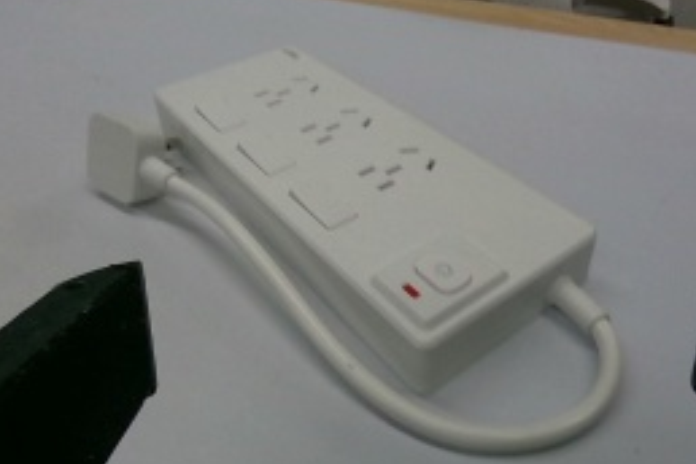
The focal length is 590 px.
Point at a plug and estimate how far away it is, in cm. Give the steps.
Location: (128, 141)
Edge pixels: (123, 203), (129, 119)
Apparent size = sqrt((129 - 123)^2 + (203 - 119)^2) = 84 px
Physical size ≈ 3.8 cm
Depth = focal length * physical size / apparent size = 590 * 3.8 / 84 = 26.7 cm
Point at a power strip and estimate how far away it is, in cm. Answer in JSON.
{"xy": [422, 238], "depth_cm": 21.0}
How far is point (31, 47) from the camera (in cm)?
40.7
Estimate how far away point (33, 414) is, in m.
0.067
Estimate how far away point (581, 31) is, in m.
0.447
